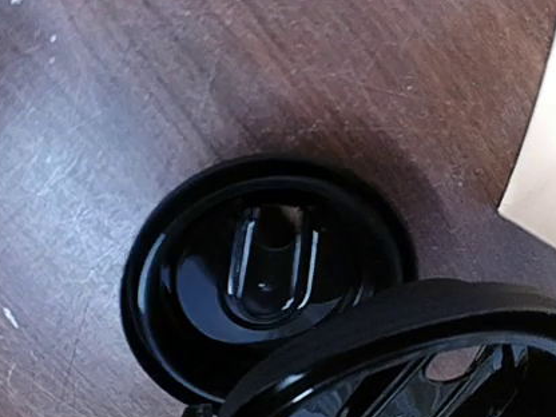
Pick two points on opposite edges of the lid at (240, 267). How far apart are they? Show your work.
True size ≈ 8.7 cm
Edge pixels: (128, 340), (369, 185)
Size in pixels = √((369 - 128)² + (340 - 185)²) = 287 px
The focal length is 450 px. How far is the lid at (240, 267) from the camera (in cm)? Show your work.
Depth = focal length × true size / size in pixels = 450 × 8.7 / 287 = 13.6 cm
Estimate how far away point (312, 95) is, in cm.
13.8
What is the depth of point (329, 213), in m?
0.133
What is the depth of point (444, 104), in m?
0.134
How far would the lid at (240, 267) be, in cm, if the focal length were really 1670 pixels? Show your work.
Depth = focal length × true size / size in pixels = 1670 × 8.7 / 287 = 50.6 cm
